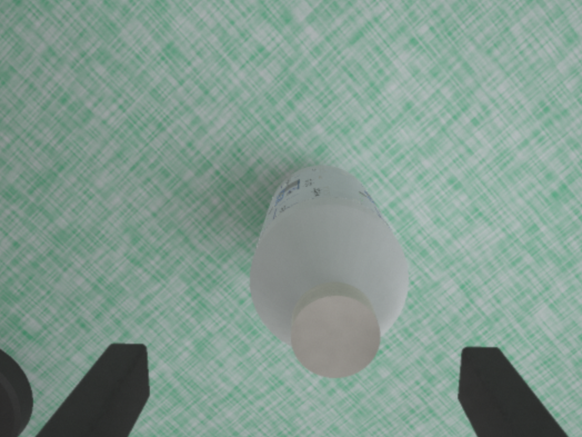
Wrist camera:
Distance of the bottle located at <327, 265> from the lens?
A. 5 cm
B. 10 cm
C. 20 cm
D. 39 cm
C.
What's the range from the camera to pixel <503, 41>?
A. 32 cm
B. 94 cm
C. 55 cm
A.
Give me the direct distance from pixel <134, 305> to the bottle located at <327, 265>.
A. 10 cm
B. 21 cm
B.
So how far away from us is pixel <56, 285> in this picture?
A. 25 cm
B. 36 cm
B.
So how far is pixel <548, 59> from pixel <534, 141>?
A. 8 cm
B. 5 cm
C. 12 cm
B.
